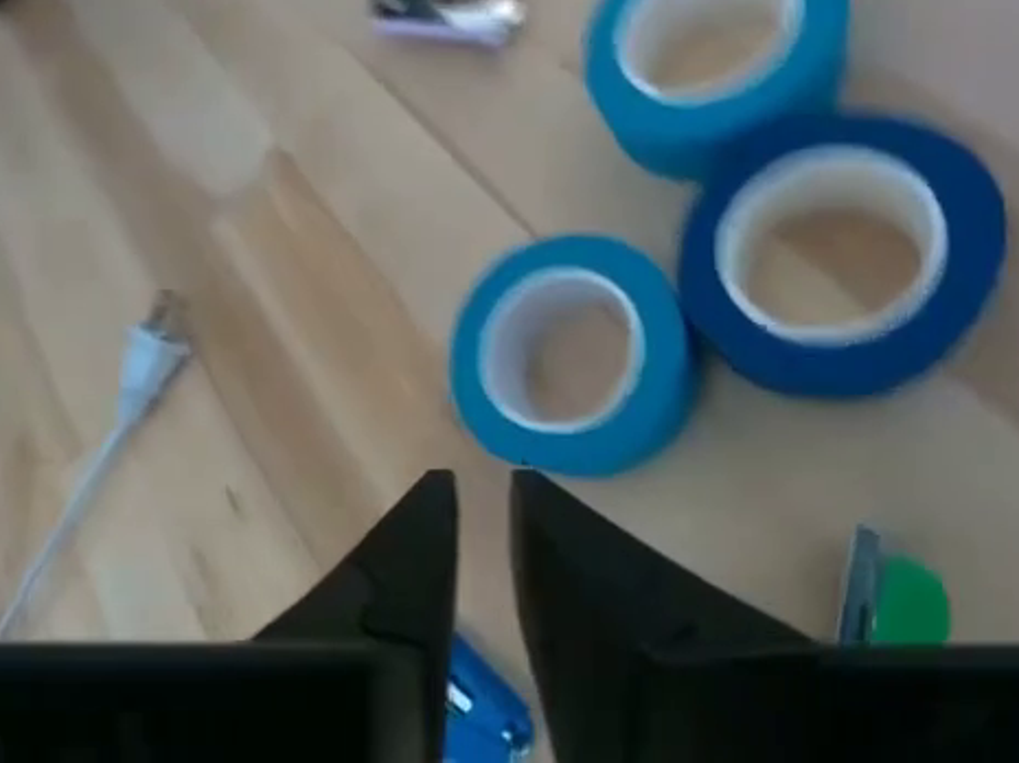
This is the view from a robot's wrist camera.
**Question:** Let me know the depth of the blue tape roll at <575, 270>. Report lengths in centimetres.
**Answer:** 18.0

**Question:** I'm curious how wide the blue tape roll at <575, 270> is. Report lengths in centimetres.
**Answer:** 6.1

